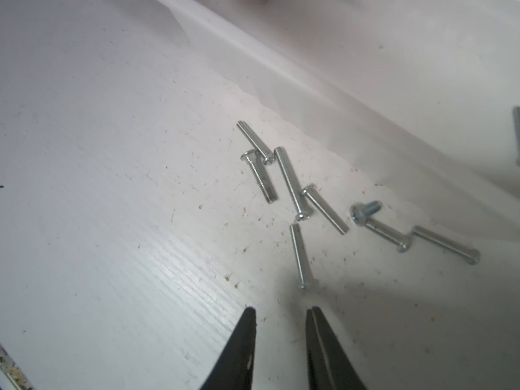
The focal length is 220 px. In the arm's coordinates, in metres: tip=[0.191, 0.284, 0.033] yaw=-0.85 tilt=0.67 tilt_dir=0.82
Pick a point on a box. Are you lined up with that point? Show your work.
Box: pixel (405, 68)
Spot straight below the gripper: (283, 301)
Offset right in the image ~ 0.077 m
Offset up in the image ~ 0.131 m
Image right, in the arm's axes = (cos(yaw), sin(yaw)) = (cos(-0.85), sin(-0.85)) = (0.660, -0.751)
Image up, in the arm's axes = (-sin(yaw), cos(yaw)) = (0.751, 0.660)
Move = offset right * image right + offset up * image up = 0.077 * (0.660, -0.751) + 0.131 * (0.751, 0.660) = (0.149, 0.029) m
New position = tip + move = (0.191, 0.284) + (0.149, 0.029) = (0.340, 0.313) m
Length of the move = sqrt(0.149**2 + 0.029**2) = 0.152 m
Lined up (within 0.02 m)? 0.152 >= 0.02, so no
